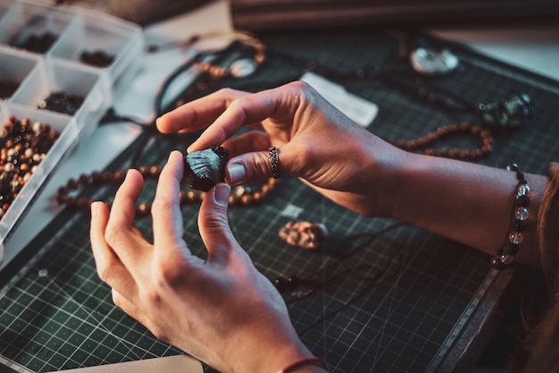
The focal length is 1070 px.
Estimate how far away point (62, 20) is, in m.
0.954
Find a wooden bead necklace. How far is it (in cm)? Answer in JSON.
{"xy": [154, 173], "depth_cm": 86.3}
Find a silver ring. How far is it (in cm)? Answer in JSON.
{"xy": [273, 162], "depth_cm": 74.8}
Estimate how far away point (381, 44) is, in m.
0.992
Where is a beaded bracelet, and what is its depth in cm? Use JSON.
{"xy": [516, 222], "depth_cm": 77.7}
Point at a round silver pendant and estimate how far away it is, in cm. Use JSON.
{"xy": [433, 61], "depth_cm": 95.9}
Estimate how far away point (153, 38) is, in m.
0.992
